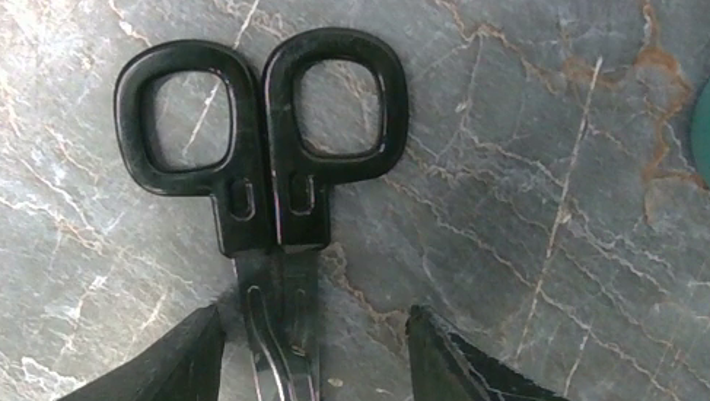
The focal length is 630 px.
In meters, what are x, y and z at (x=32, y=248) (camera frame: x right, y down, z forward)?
(-0.075, 0.011, 0.141)

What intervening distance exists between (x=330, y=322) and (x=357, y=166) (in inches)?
1.57

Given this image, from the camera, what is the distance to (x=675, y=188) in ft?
0.500

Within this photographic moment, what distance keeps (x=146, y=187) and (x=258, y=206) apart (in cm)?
2.5

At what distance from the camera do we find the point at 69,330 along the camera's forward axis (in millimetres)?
147

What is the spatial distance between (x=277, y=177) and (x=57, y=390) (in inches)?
3.11

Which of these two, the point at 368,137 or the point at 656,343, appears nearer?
the point at 368,137

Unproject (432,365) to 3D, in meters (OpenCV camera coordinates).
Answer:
(0.014, 0.030, 0.113)

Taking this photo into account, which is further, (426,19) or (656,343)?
(656,343)

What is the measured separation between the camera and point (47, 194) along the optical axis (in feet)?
0.455

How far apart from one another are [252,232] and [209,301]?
0.074 feet

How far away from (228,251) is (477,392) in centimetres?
7.0

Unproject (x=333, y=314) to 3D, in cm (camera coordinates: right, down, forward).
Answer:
(-0.5, 2.8, 15.2)

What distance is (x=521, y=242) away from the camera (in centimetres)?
15.2

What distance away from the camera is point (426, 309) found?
144mm

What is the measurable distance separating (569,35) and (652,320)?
74mm

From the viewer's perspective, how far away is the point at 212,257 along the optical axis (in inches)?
5.75

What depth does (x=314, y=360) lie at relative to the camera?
0.505 feet

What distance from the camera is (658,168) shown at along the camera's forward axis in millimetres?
151

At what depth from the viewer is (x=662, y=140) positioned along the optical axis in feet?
0.490
